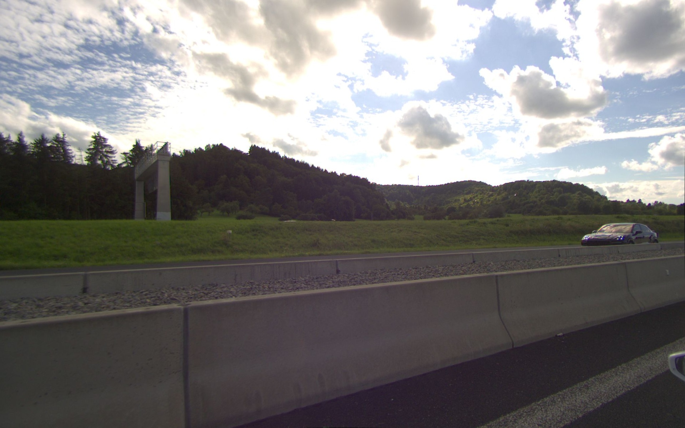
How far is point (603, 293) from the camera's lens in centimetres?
568

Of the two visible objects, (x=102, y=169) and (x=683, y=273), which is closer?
(x=683, y=273)

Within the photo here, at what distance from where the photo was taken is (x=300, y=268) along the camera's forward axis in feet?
18.6

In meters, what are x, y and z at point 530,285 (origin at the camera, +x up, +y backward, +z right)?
(-0.88, -4.66, 2.46)

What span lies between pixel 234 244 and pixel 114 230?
7.15m

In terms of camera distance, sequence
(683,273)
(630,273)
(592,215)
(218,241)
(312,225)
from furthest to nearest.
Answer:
(592,215), (312,225), (218,241), (683,273), (630,273)

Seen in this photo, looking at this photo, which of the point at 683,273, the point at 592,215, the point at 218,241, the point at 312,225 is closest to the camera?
the point at 683,273

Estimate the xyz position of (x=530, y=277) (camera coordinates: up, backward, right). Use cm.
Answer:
(-78, -468, 247)

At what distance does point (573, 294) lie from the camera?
5.25 m

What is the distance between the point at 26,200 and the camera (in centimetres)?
6117

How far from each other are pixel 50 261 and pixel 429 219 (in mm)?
36019

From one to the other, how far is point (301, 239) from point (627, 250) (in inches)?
698

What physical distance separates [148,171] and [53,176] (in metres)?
39.0

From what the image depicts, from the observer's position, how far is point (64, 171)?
65870mm

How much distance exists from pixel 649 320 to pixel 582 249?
18.9ft

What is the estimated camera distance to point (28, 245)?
55.7 feet

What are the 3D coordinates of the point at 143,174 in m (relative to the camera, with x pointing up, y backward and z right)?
(5.19, -45.00, -25.76)

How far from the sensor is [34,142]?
7714cm

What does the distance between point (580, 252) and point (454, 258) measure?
16.1ft

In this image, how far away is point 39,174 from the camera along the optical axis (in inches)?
2558

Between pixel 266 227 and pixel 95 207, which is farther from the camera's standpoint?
pixel 95 207

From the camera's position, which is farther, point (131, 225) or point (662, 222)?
point (662, 222)

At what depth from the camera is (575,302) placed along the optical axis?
5.12 meters
